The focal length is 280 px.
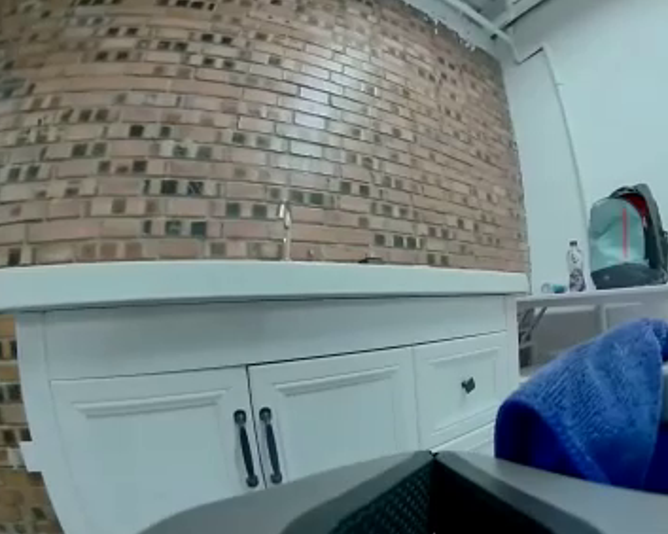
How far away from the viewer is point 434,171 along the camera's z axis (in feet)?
4.04

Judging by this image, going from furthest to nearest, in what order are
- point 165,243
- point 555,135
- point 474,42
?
point 474,42 > point 555,135 > point 165,243

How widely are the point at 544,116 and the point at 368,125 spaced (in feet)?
3.94

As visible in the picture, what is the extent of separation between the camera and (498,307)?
0.61 metres

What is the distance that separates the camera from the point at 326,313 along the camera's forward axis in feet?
1.55

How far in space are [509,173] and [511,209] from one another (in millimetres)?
236

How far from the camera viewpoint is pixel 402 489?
0.07m

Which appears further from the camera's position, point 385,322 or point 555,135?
point 555,135

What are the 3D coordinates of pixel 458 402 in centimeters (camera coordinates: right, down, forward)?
(25.8, 29.3, 53.0)

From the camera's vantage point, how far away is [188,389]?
38.9 centimetres

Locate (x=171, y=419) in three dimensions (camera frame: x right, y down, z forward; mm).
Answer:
(-244, 204, 374)

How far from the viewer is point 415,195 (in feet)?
3.85

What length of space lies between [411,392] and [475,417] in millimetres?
199

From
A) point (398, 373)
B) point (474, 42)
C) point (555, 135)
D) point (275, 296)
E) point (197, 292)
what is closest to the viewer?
point (197, 292)

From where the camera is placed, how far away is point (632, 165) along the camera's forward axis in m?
0.95

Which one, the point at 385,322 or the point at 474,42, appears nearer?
the point at 385,322

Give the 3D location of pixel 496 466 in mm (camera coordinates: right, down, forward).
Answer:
(51, 68, 71)

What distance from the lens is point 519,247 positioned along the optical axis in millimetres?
1404

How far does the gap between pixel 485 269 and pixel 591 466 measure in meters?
1.39

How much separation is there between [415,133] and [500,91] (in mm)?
972

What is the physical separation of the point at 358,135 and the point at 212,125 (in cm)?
52.4

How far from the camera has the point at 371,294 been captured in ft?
1.54

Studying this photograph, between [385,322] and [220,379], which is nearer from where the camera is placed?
[220,379]
